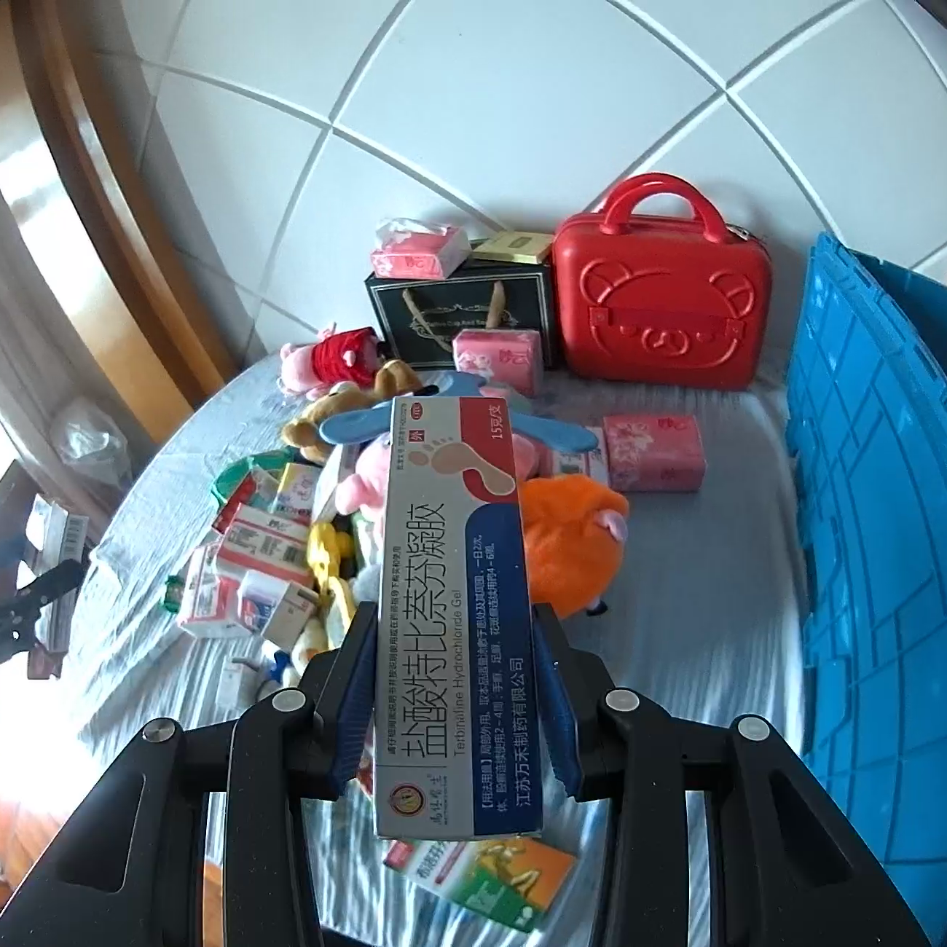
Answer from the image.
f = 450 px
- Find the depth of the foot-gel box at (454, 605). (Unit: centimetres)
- approx. 11.1cm
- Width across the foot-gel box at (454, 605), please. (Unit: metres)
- approx. 0.038m
